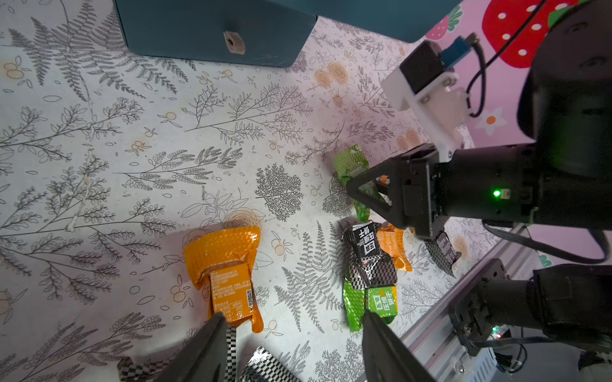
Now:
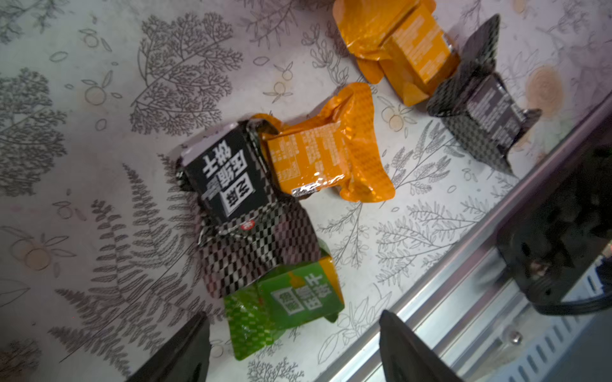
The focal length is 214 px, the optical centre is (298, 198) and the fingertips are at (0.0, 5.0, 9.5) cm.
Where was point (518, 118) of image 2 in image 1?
[453, 253]
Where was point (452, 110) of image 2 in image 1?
[430, 241]
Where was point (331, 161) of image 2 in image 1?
[393, 247]
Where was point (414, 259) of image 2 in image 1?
[416, 308]
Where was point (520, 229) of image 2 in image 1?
[458, 306]
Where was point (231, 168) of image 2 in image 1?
[368, 237]
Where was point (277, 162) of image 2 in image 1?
[378, 240]
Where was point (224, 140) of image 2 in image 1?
[367, 226]
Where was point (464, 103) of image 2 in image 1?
[435, 240]
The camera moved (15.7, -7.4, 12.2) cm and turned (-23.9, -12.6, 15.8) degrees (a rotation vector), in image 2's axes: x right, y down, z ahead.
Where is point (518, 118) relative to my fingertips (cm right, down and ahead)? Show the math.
Same point in image 1: (453, 253)
Lens distortion: small, but non-square pixels can throw off triangulation
Depth by eye ≈ 13.1 cm
Right of the camera ≈ 13.5 cm
Down from the camera ≈ -4.6 cm
From the fingertips = (right, down, depth) - fingertips = (13.5, -4.6, 13.1) - (0.0, 5.0, 9.5) = (13.5, -9.6, 3.6) cm
Between the fingers? no
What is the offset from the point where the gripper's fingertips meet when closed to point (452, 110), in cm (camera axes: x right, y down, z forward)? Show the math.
Same point in image 1: (430, 241)
Lens distortion: small
Without the rotation = (430, 241) rotated by (23.9, 12.6, -15.8) degrees = (510, 95)
Shift in x = 510 - 452 = 58 px
Pixels from centre = 510 - 298 = 212 px
Depth = (focal length · move right - pixels from centre · move ahead) / shift = (214 · 15.7 - 212 · 12.2) / 58 = (3359.8 - 2586.4) / 58 = 773.4 / 58 = 13.3 cm
Right of the camera ≈ 9.6 cm
Down from the camera ≈ -5.1 cm
From the fingertips = (right, down, depth) - fingertips = (9.6, -5.1, 13.3) - (0.0, 5.0, 9.5) = (9.6, -10.1, 3.8) cm
Between the fingers? no
